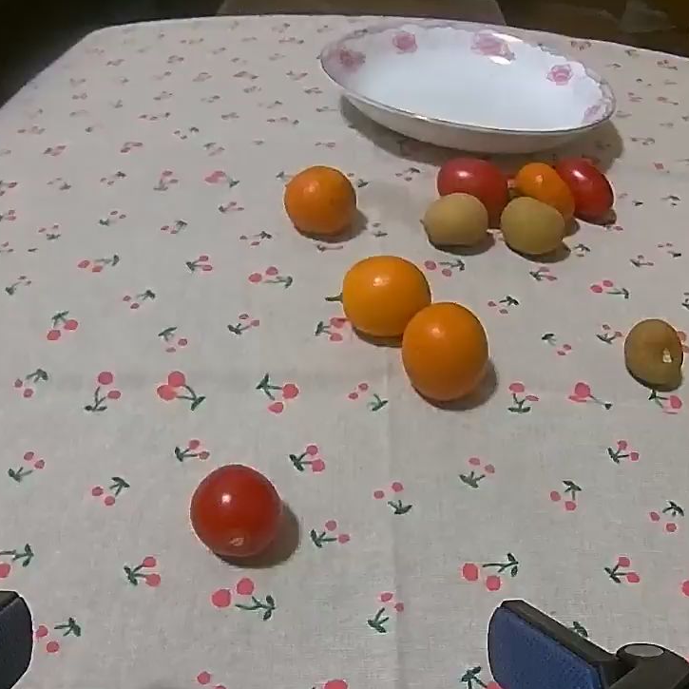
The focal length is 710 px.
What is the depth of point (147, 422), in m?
0.266
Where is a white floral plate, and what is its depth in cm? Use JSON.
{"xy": [438, 81], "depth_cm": 43.6}
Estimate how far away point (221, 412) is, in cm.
26.8
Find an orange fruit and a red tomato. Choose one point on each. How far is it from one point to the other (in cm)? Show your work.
Orange fruit: pixel (444, 352), depth ≈ 25.0 cm
Red tomato: pixel (238, 510), depth ≈ 21.6 cm
Difference in the image plane ≈ 9.0 cm
Depth difference = 25.0 − 21.6 = 3.4 cm
Distance = √(difference in the image plane² + depth difference²) = √(9.0² + 3.4²) = 9.6 cm
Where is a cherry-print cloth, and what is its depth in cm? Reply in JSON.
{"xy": [101, 316], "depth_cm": 30.3}
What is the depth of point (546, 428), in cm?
25.8
